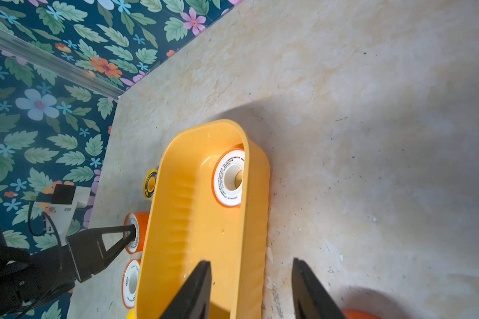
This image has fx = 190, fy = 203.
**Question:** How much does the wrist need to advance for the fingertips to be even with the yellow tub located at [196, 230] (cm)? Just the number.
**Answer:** 14.8

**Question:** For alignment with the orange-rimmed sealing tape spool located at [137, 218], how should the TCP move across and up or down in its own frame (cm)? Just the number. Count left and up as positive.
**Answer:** [19.2, -14.1]

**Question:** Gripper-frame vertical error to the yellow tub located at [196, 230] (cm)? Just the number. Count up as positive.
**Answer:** -12.1

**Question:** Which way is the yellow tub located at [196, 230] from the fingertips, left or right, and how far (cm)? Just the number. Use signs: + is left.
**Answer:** 7.3

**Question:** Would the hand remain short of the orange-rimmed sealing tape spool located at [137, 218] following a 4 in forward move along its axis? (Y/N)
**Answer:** Y.

